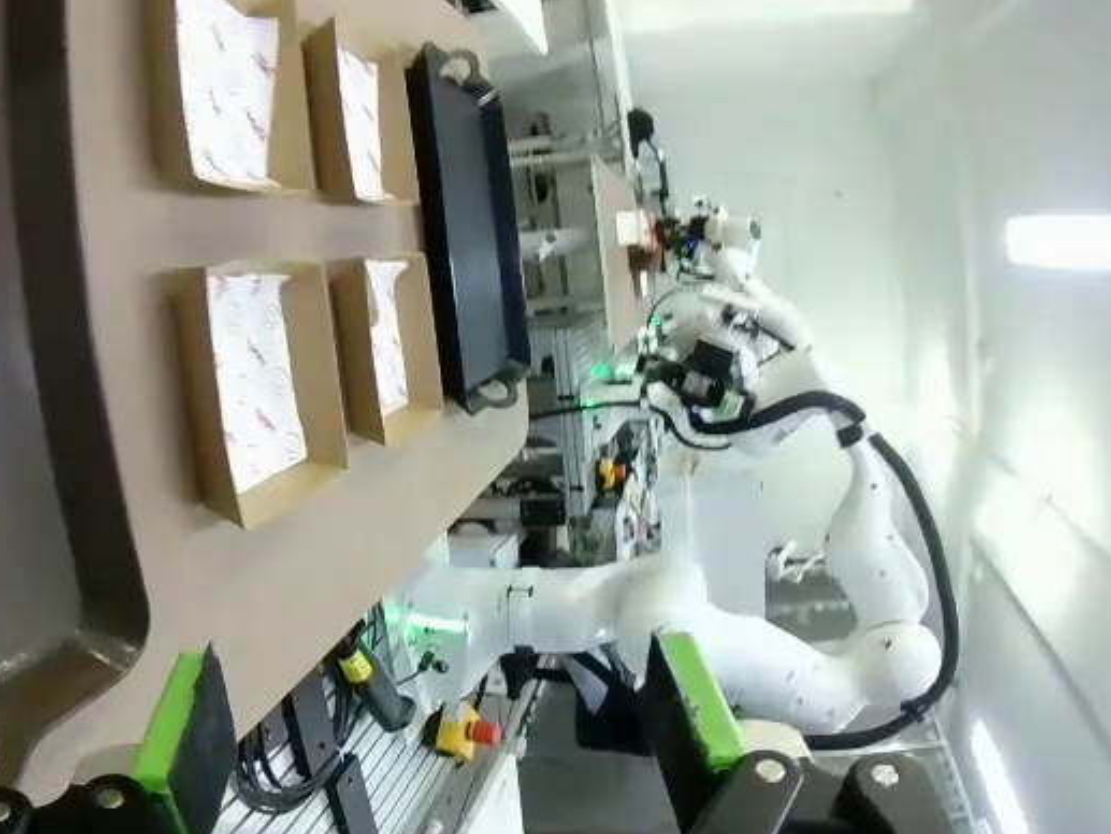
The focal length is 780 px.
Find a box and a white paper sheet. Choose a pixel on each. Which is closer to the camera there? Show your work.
Box: at (308, 476), depth ~ 50.8 cm
White paper sheet: at (226, 50), depth ~ 45.0 cm
Depths: 45.0 < 50.8
Closer to the camera: white paper sheet
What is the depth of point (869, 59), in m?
3.522
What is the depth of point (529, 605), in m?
0.981
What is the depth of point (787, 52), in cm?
363.3
